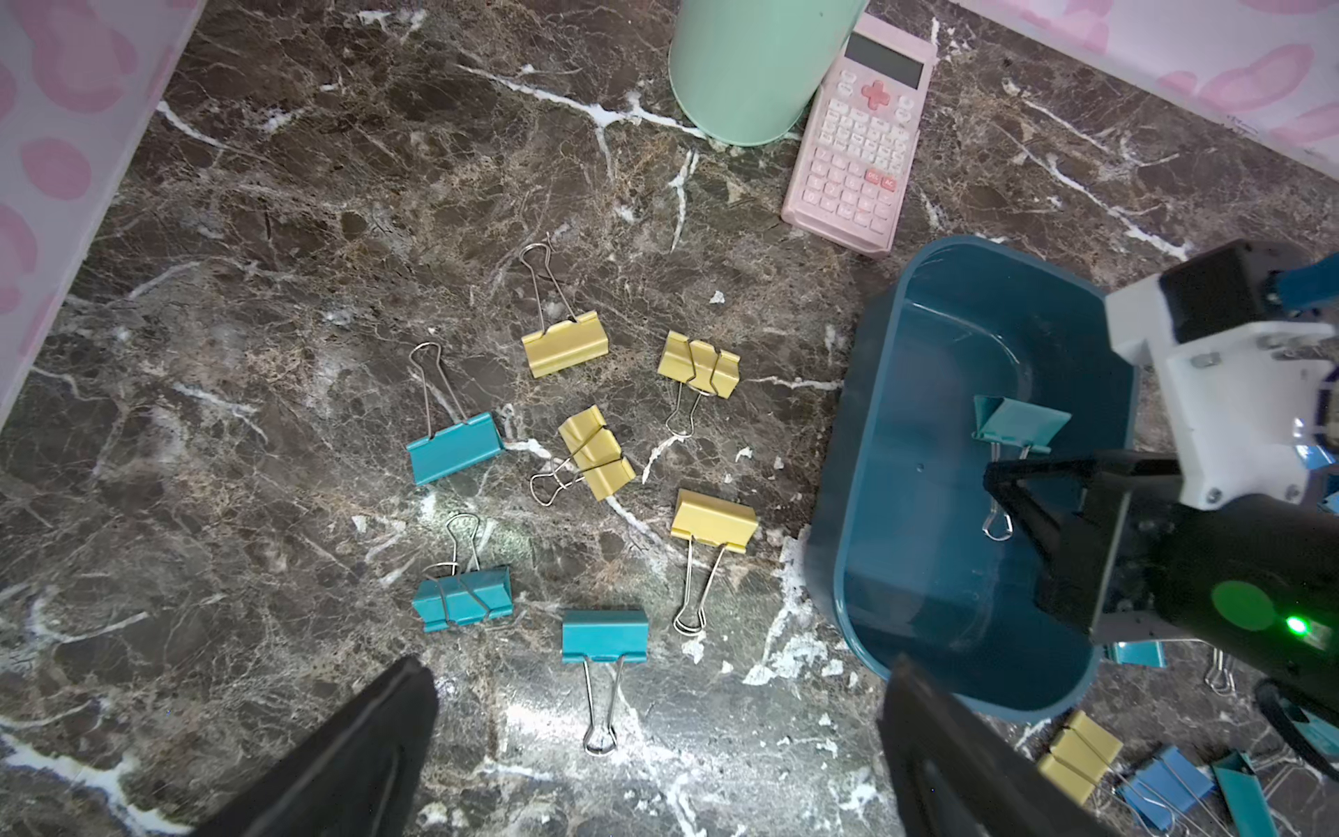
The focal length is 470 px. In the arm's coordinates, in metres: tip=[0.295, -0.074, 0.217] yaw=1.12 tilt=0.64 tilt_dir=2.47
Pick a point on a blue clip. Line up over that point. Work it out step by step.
Blue clip: pixel (602, 635)
Where the gripper would land: (602, 555)
Error right in the image ≈ -0.001 m
Error up in the image ≈ -0.042 m
Image right, in the arm's axes = (cos(yaw), sin(yaw)) = (cos(1.12), sin(1.12)) = (0.436, 0.900)
Image up, in the arm's axes = (-sin(yaw), cos(yaw)) = (-0.900, 0.436)
Move = error right × image right + error up × image up = -0.001 × (0.436, 0.900) + (-0.042) × (-0.900, 0.436) = (0.037, -0.019) m
Target = tip + move = (0.295, -0.074) + (0.037, -0.019) = (0.332, -0.093) m
Distance to move = √(0.037² + (-0.019)²) = 0.042 m
Lined up already (within 0.02 m)? 0.042 ≥ 0.02, so no
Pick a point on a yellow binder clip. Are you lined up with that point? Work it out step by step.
Yellow binder clip: pixel (713, 521)
Where the gripper would land: (602, 555)
Error right in the image ≈ 0.067 m
Error up in the image ≈ 0.019 m
Image right, in the arm's axes = (cos(yaw), sin(yaw)) = (cos(1.12), sin(1.12)) = (0.436, 0.900)
Image up, in the arm's axes = (-sin(yaw), cos(yaw)) = (-0.900, 0.436)
Move = error right × image right + error up × image up = 0.067 × (0.436, 0.900) + 0.019 × (-0.900, 0.436) = (0.012, 0.069) m
Target = tip + move = (0.295, -0.074) + (0.012, 0.069) = (0.307, -0.005) m
Distance to move = √(0.012² + 0.069²) = 0.070 m
Lined up (within 0.02 m)? 0.070 ≥ 0.02, so no
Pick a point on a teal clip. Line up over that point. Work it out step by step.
Teal clip: pixel (467, 597)
Where the gripper would land: (602, 555)
Error right in the image ≈ -0.077 m
Error up in the image ≈ -0.020 m
Image right, in the arm's axes = (cos(yaw), sin(yaw)) = (cos(1.12), sin(1.12)) = (0.436, 0.900)
Image up, in the arm's axes = (-sin(yaw), cos(yaw)) = (-0.900, 0.436)
Move = error right × image right + error up × image up = -0.077 × (0.436, 0.900) + (-0.020) × (-0.900, 0.436) = (-0.016, -0.078) m
Target = tip + move = (0.295, -0.074) + (-0.016, -0.078) = (0.279, -0.152) m
Distance to move = √((-0.016)² + (-0.078)²) = 0.080 m
Lined up already (within 0.02 m)? 0.080 ≥ 0.02, so no
